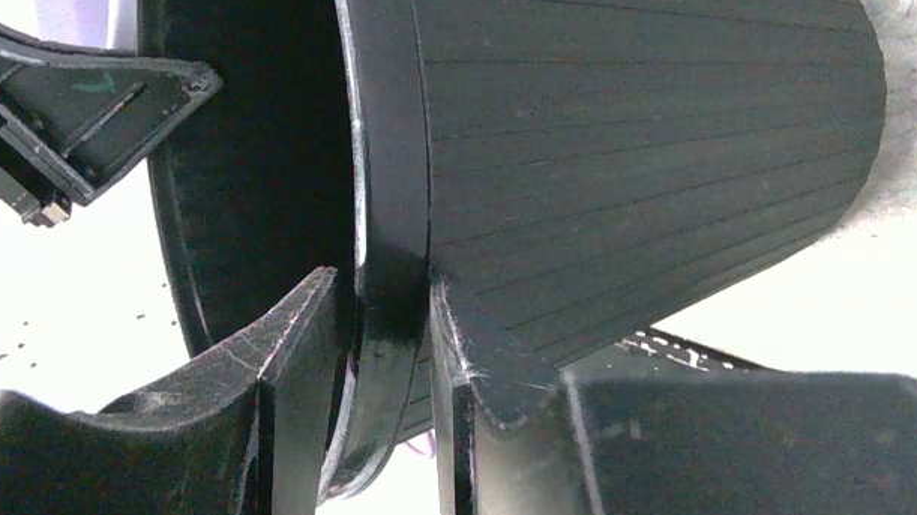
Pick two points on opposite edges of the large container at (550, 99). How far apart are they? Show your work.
Real size ≈ 33.7 cm
Edges: (152, 167), (869, 167)
Apparent size = 869 - 152 = 717 px
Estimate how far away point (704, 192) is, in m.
0.208
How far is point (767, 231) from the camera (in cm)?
24.7
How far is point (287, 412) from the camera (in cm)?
9.1
